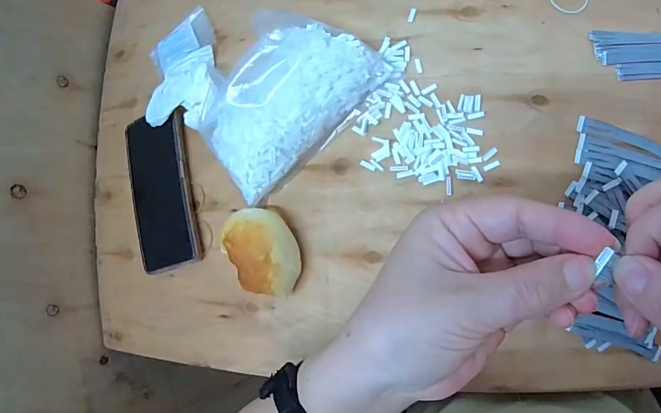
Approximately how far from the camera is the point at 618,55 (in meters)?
0.294

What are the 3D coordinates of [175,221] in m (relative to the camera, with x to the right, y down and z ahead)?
(-0.151, 0.013, 0.421)

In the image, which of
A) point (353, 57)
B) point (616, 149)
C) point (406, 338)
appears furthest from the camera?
point (353, 57)

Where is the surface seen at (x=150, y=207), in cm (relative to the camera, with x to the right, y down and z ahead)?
(-18.7, -0.1, 43.8)

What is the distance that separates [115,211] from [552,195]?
45.0 centimetres

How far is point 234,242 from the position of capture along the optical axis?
0.363 meters

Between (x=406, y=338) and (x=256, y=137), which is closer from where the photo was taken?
(x=406, y=338)

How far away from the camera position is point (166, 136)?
429 mm

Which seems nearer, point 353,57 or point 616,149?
point 616,149

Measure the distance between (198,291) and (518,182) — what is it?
31.3 centimetres

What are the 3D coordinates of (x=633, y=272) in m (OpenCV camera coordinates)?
(0.114, 0.024, 0.141)

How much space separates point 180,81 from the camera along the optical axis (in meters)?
0.421

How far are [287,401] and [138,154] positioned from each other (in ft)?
1.104

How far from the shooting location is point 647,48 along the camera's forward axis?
283 millimetres

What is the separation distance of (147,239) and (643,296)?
0.431 metres

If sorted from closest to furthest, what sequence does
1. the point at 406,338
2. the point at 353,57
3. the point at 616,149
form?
the point at 406,338
the point at 616,149
the point at 353,57

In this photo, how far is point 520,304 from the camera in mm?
152

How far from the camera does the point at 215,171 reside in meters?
0.434

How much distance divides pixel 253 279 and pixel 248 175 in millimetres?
87

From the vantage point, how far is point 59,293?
44.3cm

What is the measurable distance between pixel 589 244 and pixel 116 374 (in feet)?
1.815

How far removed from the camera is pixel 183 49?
43.5 cm
